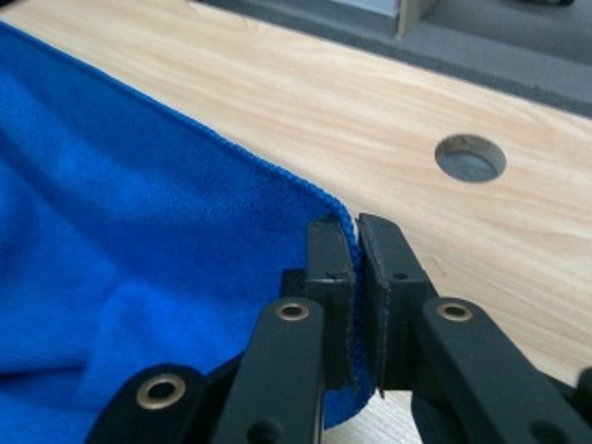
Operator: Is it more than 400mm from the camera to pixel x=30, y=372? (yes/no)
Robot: No.
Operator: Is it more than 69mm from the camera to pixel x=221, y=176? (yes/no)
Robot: Yes.
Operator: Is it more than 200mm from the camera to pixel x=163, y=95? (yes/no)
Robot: Yes.
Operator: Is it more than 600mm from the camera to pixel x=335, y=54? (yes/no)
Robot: No.
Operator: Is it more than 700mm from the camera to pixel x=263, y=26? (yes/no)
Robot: No.
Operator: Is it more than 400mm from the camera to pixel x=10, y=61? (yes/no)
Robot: No.
